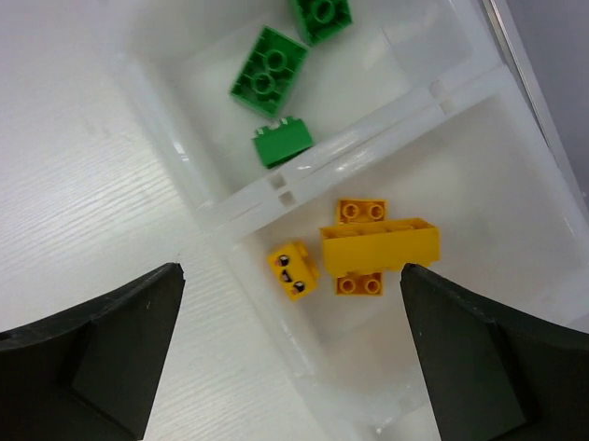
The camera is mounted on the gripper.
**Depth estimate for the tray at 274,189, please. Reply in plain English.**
181 mm or so.

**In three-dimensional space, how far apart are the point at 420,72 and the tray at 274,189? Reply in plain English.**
approx 130 mm

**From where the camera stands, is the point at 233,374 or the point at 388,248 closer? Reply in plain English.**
Should be the point at 388,248.

